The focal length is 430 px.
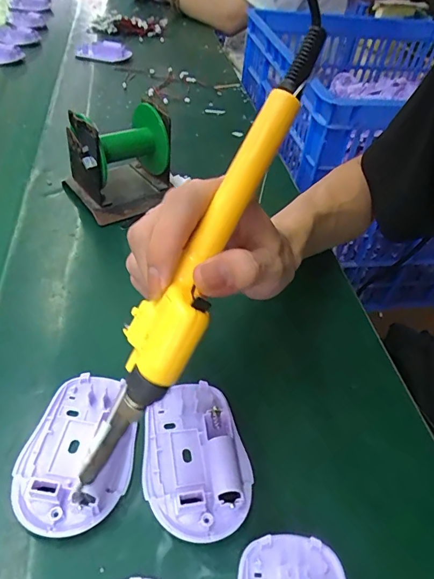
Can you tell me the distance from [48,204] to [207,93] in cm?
36.3

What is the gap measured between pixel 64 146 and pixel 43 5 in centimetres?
61.1

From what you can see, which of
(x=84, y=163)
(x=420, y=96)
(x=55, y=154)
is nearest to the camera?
(x=420, y=96)

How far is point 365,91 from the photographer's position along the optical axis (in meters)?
0.755

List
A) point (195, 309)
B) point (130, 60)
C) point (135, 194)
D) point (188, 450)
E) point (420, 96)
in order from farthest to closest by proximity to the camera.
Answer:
1. point (130, 60)
2. point (135, 194)
3. point (420, 96)
4. point (188, 450)
5. point (195, 309)

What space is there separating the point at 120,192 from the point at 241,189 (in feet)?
0.836

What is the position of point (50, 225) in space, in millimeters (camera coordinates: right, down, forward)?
(-156, -60, 401)

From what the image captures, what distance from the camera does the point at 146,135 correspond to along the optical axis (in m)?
0.424

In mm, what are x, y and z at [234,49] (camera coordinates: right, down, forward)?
(46, -615, 1092)

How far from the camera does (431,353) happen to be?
0.410 m

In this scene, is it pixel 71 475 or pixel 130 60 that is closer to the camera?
pixel 71 475

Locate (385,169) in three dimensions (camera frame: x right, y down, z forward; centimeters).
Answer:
(15.4, -10.9, 38.7)

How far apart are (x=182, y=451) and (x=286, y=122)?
196mm

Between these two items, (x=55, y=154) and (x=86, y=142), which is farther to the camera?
(x=55, y=154)

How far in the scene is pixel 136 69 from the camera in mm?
697

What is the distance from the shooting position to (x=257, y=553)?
0.719 ft

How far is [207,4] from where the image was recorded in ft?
3.024

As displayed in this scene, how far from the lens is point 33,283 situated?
35.1cm

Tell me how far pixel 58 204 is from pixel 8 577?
1.068ft

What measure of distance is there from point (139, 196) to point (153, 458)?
26.6cm

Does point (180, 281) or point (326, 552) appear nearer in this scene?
point (180, 281)

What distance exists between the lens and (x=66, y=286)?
14.71 inches

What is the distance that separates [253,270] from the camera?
205mm
